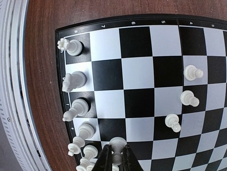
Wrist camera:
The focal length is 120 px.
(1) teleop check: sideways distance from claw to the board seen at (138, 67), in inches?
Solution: Right: 0.8 in
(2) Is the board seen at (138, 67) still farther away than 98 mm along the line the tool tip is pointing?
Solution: No
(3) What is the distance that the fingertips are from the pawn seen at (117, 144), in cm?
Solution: 0.6 cm
